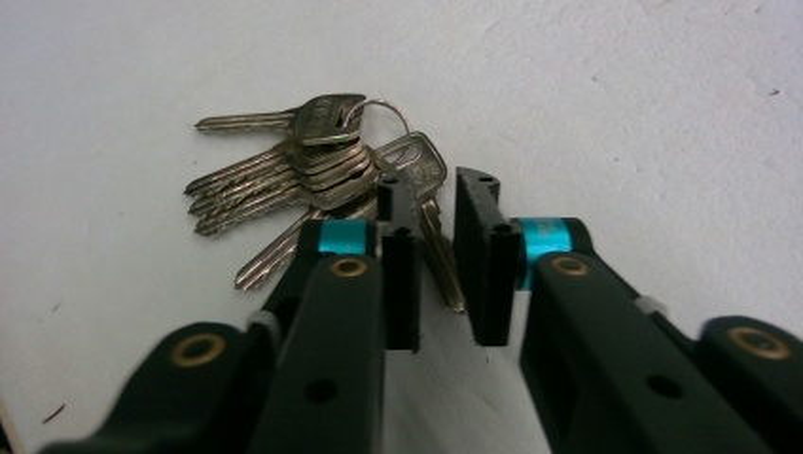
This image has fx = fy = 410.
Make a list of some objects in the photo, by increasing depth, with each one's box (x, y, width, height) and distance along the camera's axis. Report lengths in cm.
- silver metal key: [235, 191, 142, 98]; 11.1 cm
- silver metal key: [195, 165, 184, 71]; 11.5 cm
- silver metal key: [195, 95, 171, 51]; 11.9 cm
- silver metal key: [235, 132, 212, 157]; 12.1 cm
- silver metal key: [375, 132, 89, 180]; 12.1 cm

